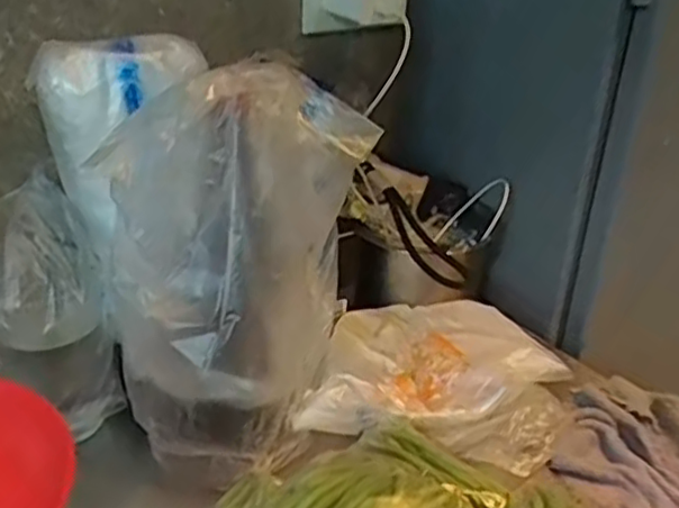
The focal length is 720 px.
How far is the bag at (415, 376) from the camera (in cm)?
60.9
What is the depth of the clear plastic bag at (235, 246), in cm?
52.0
